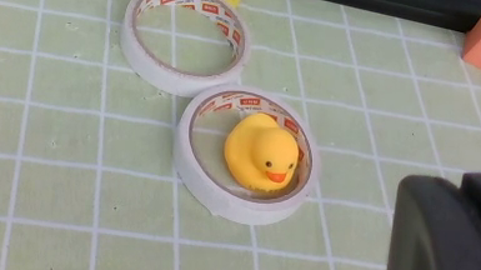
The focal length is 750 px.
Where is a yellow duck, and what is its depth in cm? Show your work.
Pixel: (260, 151)
Opposite edges: (238, 183), (283, 129)
Apparent size = √((283 − 238)² + (183 − 129)²) = 70 px
Actual size ≈ 4.4 cm
Distance = focal length × actual size ÷ apparent size = 750 × 4.4 ÷ 70 = 47.1 cm
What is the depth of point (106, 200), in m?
0.449
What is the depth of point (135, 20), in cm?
53.1
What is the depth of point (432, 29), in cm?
63.6
